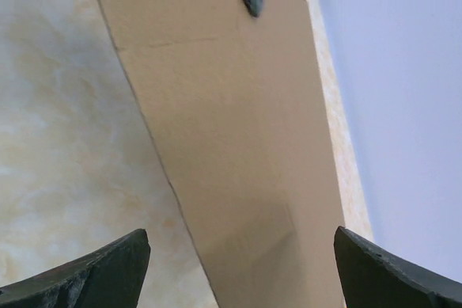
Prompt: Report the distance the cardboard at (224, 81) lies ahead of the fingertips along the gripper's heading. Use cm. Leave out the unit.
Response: 4.1

